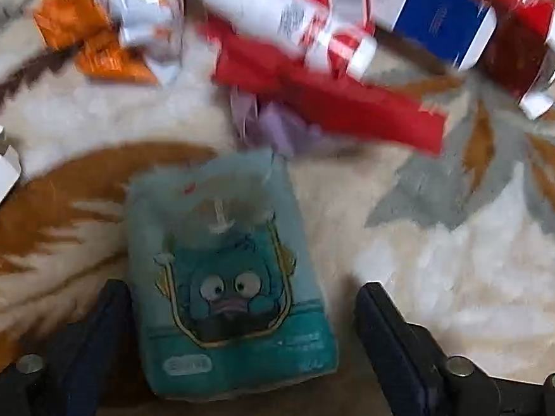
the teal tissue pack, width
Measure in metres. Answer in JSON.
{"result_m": 0.053}
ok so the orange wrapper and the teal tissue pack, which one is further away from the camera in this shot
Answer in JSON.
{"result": "orange wrapper"}
